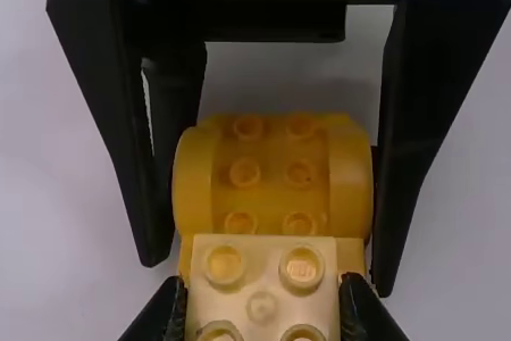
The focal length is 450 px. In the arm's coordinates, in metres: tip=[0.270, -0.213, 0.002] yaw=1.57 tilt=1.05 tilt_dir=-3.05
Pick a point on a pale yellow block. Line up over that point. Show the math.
Pale yellow block: pixel (262, 322)
Going straight down, the gripper lands at: (252, 304)
Offset right in the picture ≈ 0.003 m
Offset up in the picture ≈ -0.005 m
Picture right, in the arm's axes = (cos(yaw), sin(yaw)) = (cos(1.57), sin(1.57)) = (0.001, 1.000)
Picture up, in the arm's axes = (-sin(yaw), cos(yaw)) = (-1.000, 0.001)
Move = offset right · picture right + offset up · picture up = 0.003 · (0.001, 1.000) + (-0.005) · (-1.000, 0.001) = (0.005, 0.003) m
New position = tip + move = (0.270, -0.213) + (0.005, 0.003) = (0.275, -0.210) m
Length of the move = √(0.005² + 0.003²) = 0.006 m
Already lined up (within 0.02 m)? 0.006 < 0.02, so yes
